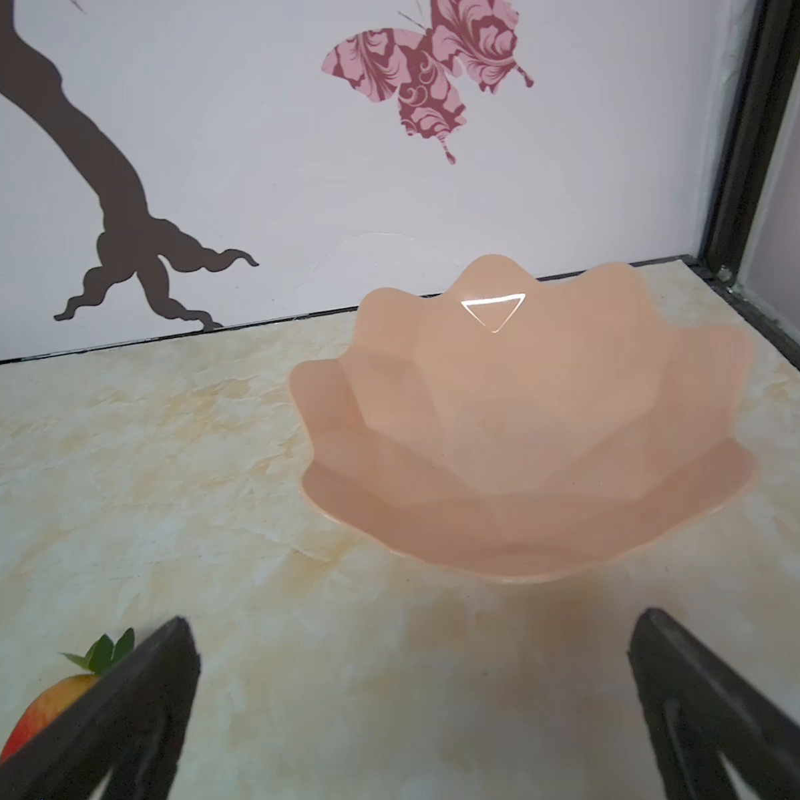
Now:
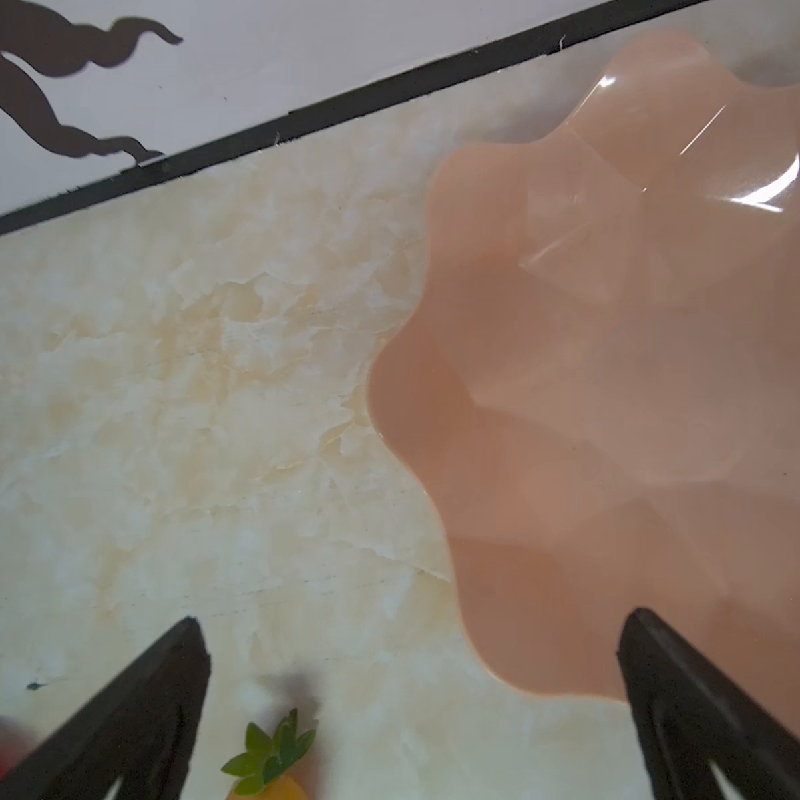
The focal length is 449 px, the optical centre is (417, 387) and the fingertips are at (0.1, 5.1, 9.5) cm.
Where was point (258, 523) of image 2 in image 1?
[181, 514]
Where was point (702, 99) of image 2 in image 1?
[518, 287]
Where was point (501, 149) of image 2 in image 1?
[406, 295]
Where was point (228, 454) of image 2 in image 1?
[181, 470]
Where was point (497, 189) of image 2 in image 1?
[400, 313]
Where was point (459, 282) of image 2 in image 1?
[370, 359]
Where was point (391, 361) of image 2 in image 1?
[310, 371]
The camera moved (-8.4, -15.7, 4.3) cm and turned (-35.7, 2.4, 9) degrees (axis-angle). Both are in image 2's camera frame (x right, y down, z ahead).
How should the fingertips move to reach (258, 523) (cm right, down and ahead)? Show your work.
Match in image 1: (181, 514)
Lens distortion: small
With the camera's turn undone = (181, 514) rotated by (35.7, -2.4, -9) degrees = (157, 265)
Shift in y = 265 - 523 = -258 px
Pixels from centre = 265 - 387 = -122 px
Depth = (focal length * move down - pixels from centre * move ahead) / shift = (449 * (-15.7) - (-122) * 4.3) / (-258) = (-7049.3 - (-524.6)) / (-258) = -6524.7 / (-258) = 25.3 cm
Right of the camera ~ -9.0 cm
Down from the camera ~ 7.1 cm
From the fingertips = (right, down, depth) - fingertips = (-9.0, 7.1, 25.3) - (0.1, 5.1, 9.5) = (-9.1, 2.0, 15.8) cm
Is that point where the fingertips would close? no
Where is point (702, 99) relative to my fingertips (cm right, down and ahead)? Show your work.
Match in image 1: (518, 287)
Lens distortion: small
With the camera's turn undone = (518, 287) rotated by (35.7, -2.4, -9) degrees = (487, -136)
Shift in y = -136 - 99 = -235 px
Pixels from centre = -136 - 387 = -523 px
Depth = (focal length * move down - pixels from centre * move ahead) / shift = (449 * (-15.7) - (-523) * 4.3) / (-235) = (-7049.3 - (-2248.9)) / (-235) = -4800.4 / (-235) = 20.4 cm
Right of the camera ~ 13.0 cm
Down from the camera ~ -12.2 cm
From the fingertips = (right, down, depth) - fingertips = (13.0, -12.2, 20.4) - (0.1, 5.1, 9.5) = (12.9, -17.3, 10.9) cm
Is that point where the fingertips would close? no
